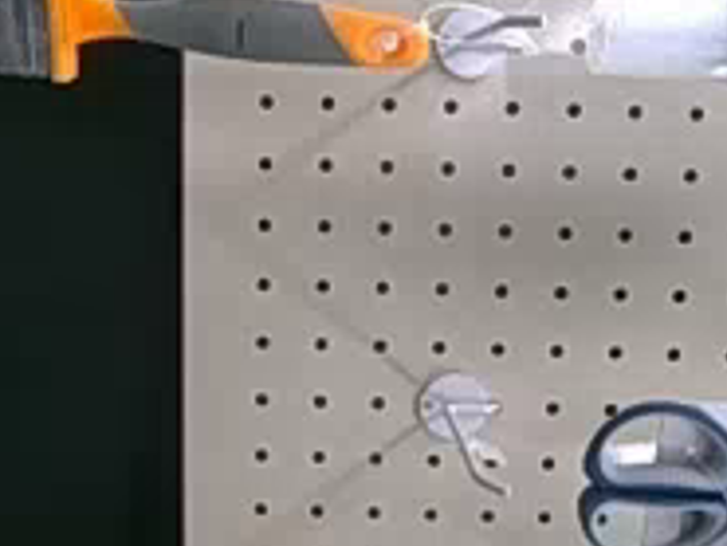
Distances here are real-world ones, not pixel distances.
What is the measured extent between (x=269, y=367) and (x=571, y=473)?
0.162 meters

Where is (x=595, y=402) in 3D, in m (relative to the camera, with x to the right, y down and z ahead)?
(0.115, 0.065, 0.427)

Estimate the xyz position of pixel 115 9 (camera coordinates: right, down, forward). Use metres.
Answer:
(-0.093, -0.099, 0.319)

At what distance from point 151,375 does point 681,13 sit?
29.2cm

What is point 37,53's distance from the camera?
0.322 metres

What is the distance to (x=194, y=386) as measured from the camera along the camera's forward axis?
0.421 meters

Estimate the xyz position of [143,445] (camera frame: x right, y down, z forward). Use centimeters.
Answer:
(-11.5, 9.1, 43.7)

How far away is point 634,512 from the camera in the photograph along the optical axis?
359 mm

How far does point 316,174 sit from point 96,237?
0.379 ft

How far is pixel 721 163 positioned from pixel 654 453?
0.150 meters

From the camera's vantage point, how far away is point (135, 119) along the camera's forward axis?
0.415 m

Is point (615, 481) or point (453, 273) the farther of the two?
point (453, 273)

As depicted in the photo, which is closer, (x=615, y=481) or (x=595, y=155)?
(x=615, y=481)

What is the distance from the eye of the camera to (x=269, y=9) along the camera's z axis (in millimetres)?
318

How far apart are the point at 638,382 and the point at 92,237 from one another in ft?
0.922

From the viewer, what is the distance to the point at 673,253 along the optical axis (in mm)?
418

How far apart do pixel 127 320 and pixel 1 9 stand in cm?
16.6

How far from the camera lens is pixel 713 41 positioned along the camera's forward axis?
0.999 ft

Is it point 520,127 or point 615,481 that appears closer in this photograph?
point 615,481

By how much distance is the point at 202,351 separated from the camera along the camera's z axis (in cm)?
41.9

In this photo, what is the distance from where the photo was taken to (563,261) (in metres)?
0.417
